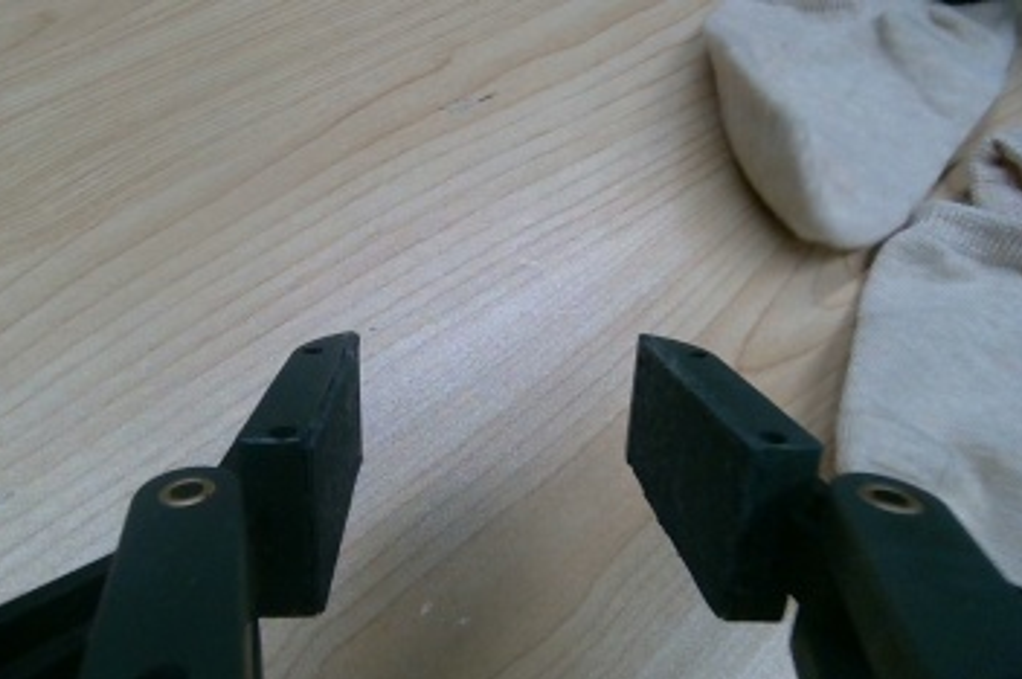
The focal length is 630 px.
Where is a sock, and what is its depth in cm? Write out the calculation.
Pixel: (860, 79)
Edges: (724, 124), (976, 124)
Size in the image = 976 - 724 = 252 px
Real size: about 8.0 cm
Depth = focal length * real size / size in the image = 630 * 8.0 / 252 = 20.0 cm
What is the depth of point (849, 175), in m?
0.180
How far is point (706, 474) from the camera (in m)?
0.078
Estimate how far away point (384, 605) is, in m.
0.119
